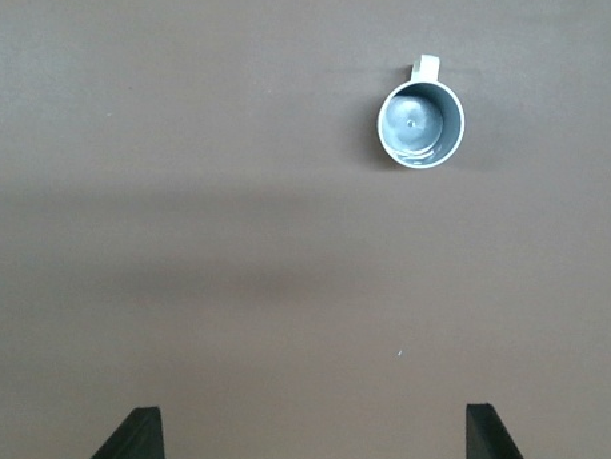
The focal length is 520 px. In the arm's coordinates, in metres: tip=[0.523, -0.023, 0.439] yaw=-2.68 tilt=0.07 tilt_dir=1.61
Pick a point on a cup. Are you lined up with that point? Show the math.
Cup: pixel (422, 119)
Spot straight below the gripper: (348, 206)
Offset right in the picture ≈ 0.083 m
Offset up in the picture ≈ 0.099 m
Picture right, in the arm's axes = (cos(yaw), sin(yaw)) = (cos(-2.68), sin(-2.68)) = (-0.895, -0.445)
Picture up, in the arm's axes = (-sin(yaw), cos(yaw)) = (0.445, -0.895)
Move = offset right × picture right + offset up × picture up = 0.083 × (-0.895, -0.445) + 0.099 × (0.445, -0.895) = (-0.030, -0.126) m
New position = tip + move = (0.523, -0.023) + (-0.030, -0.126) = (0.493, -0.149) m
Length of the move = √((-0.030)² + (-0.126)²) = 0.130 m
Lined up (within 0.02 m)? 0.130 ≥ 0.02, so no
